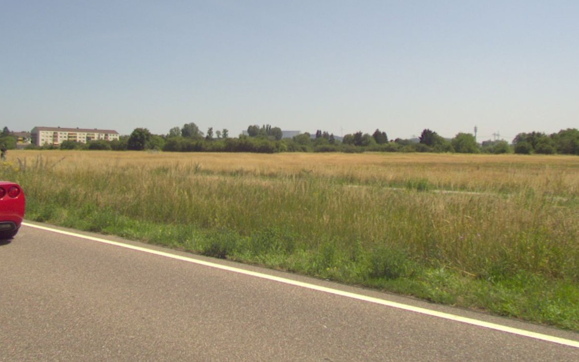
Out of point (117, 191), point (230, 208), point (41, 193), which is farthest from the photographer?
point (117, 191)

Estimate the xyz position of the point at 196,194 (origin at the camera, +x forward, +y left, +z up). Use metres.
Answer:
(10.67, 1.97, -0.28)

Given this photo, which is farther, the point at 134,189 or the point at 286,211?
the point at 134,189

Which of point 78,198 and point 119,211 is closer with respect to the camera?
point 119,211

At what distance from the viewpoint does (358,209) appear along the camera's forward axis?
820cm

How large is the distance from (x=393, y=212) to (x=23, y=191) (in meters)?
5.97

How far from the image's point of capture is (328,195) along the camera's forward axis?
10.7 meters

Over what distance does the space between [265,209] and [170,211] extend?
6.40ft

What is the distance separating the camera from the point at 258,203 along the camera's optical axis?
9.43 m

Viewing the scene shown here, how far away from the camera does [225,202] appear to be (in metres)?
9.07

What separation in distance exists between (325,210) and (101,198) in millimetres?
5177

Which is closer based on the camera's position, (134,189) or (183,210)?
(183,210)

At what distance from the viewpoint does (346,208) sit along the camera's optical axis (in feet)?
30.1

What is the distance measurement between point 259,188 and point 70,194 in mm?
4473

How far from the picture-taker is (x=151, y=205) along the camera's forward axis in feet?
32.3

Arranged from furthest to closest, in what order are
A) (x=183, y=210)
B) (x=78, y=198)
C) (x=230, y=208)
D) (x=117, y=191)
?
(x=78, y=198), (x=117, y=191), (x=183, y=210), (x=230, y=208)

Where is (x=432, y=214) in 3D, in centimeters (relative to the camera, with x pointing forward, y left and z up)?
(794, -214, -49)

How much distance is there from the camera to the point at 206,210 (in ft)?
29.7

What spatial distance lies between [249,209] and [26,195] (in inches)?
138

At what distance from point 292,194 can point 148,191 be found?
3127 millimetres

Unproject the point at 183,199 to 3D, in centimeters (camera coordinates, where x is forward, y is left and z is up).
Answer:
(948, 199, -35)

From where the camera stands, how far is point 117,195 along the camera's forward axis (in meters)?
10.5

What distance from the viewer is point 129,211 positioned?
1029cm
